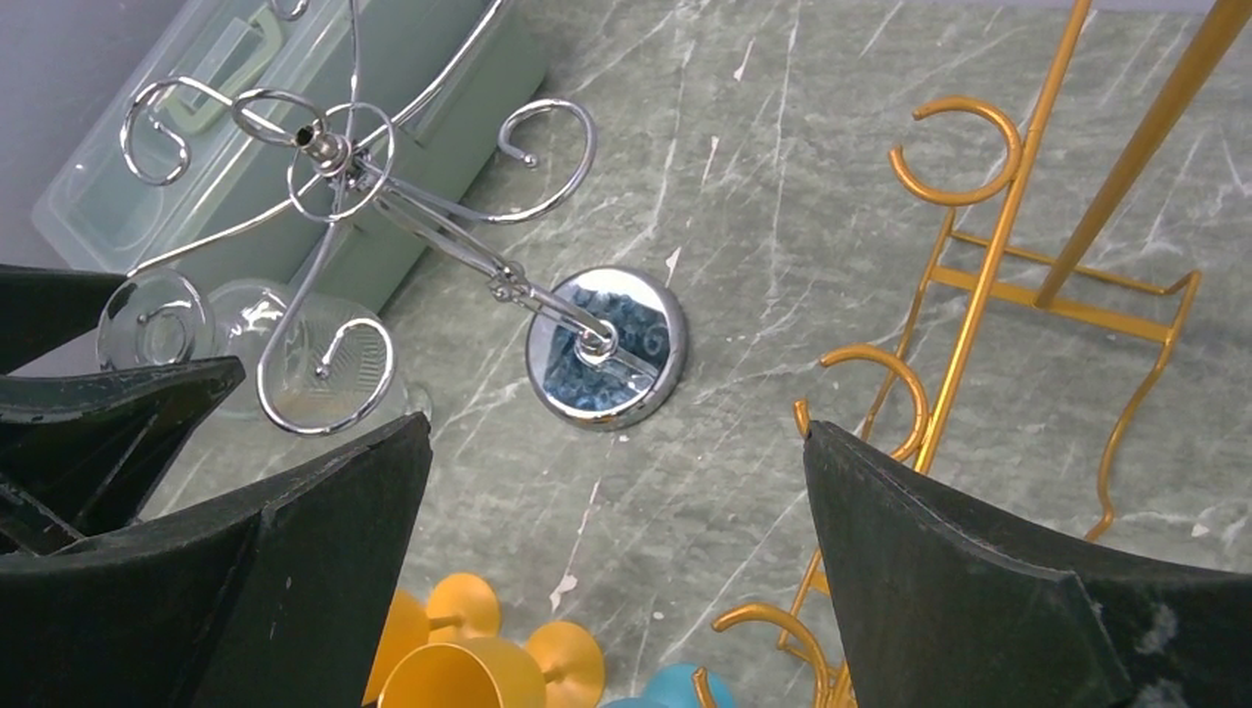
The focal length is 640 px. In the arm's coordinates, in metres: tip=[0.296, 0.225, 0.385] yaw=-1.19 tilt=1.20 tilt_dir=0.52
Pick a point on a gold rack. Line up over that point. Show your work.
Gold rack: at (1143, 149)
Spot straight below the gripper: (800, 515)
Error right in the image ~ 0.172 m
Error up in the image ~ 0.125 m
Image right, in the arm's axes = (cos(yaw), sin(yaw)) = (cos(-1.19), sin(-1.19)) = (0.372, -0.928)
Image up, in the arm's axes = (-sin(yaw), cos(yaw)) = (0.928, 0.372)
Move = error right * image right + error up * image up = 0.172 * (0.372, -0.928) + 0.125 * (0.928, 0.372) = (0.180, -0.113) m
Goal = tip + move = (0.296, 0.225) + (0.180, -0.113) = (0.476, 0.112) m
Length of the move = sqrt(0.180**2 + (-0.113)**2) = 0.213 m
Lined up already (within 0.02 m)? 0.213 >= 0.02, so no
